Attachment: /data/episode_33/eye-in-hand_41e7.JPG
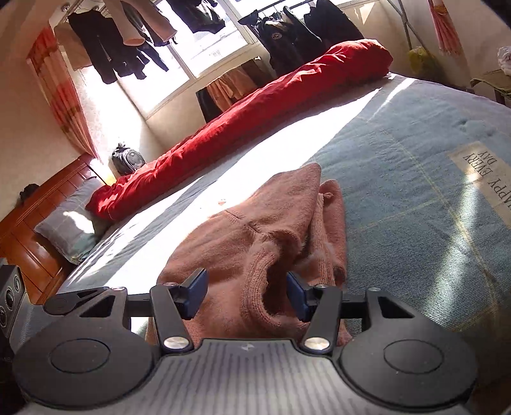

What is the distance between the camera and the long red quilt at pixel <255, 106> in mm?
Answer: About 836 mm
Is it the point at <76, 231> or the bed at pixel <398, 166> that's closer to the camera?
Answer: The bed at pixel <398, 166>
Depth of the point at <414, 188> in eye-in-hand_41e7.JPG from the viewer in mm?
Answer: About 237 mm
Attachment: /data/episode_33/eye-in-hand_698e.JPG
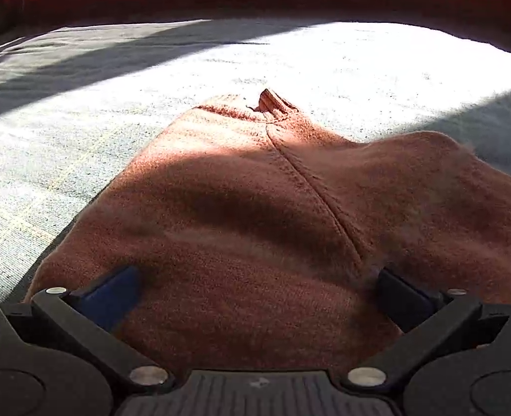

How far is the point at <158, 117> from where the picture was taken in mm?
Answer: About 346 mm
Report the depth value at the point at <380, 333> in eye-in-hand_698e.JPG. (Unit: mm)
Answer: About 118 mm
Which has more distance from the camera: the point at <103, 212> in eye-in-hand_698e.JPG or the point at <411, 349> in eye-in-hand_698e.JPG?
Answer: The point at <103, 212> in eye-in-hand_698e.JPG
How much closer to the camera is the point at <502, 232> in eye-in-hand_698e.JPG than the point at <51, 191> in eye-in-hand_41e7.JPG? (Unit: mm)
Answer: 1063 mm
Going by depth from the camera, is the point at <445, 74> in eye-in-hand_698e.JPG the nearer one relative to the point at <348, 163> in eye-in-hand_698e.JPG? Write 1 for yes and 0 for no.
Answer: 0
